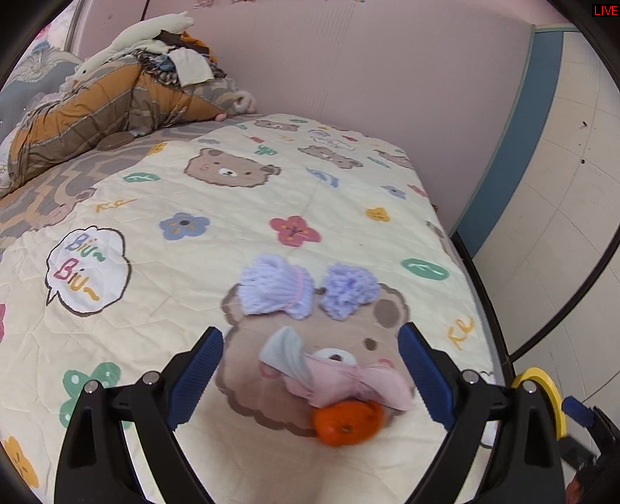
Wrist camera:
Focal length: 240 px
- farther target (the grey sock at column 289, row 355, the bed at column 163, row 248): the bed
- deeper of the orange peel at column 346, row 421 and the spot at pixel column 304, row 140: the spot at pixel column 304, row 140
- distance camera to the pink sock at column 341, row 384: 18.8 cm
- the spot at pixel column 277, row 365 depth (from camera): 20.1 cm
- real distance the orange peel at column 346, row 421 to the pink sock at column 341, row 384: 3.8 cm
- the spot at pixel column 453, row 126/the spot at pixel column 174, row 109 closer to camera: the spot at pixel column 174, row 109
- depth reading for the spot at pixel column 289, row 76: 118.1 cm
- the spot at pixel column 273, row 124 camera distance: 104.2 cm
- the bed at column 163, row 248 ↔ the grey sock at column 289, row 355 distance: 22.1 cm
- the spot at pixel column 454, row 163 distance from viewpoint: 131.9 cm
